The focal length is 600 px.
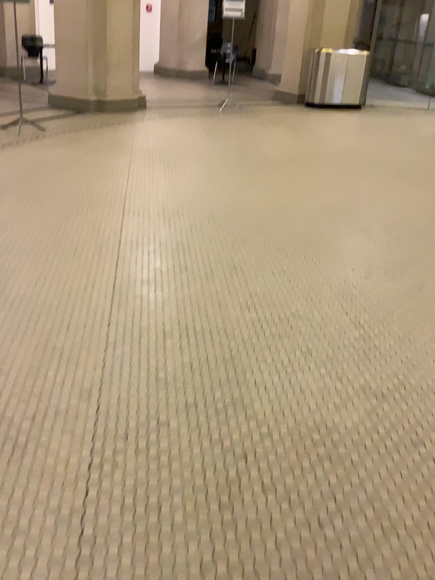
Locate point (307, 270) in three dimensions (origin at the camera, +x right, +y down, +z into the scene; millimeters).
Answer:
(591, -130, 3963)

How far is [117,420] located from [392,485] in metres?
1.05

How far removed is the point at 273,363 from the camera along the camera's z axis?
9.31 feet

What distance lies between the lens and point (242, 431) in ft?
7.69

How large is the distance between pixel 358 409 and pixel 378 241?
231 cm

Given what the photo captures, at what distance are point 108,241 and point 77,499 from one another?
97.5 inches

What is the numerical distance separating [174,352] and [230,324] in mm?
434

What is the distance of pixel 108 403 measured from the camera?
2451 millimetres

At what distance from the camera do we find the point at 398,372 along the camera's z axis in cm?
285

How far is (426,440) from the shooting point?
237 centimetres

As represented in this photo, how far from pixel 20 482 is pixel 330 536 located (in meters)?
1.03

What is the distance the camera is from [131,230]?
4.42m

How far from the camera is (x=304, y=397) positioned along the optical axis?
260 cm

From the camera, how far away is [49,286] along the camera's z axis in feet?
11.3

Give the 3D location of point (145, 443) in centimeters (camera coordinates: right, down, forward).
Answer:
(-27, 57, 224)

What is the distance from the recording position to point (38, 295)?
131 inches

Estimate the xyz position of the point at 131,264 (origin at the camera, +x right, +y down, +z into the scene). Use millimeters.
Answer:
(-548, -163, 3839)

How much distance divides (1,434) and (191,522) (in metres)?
0.82
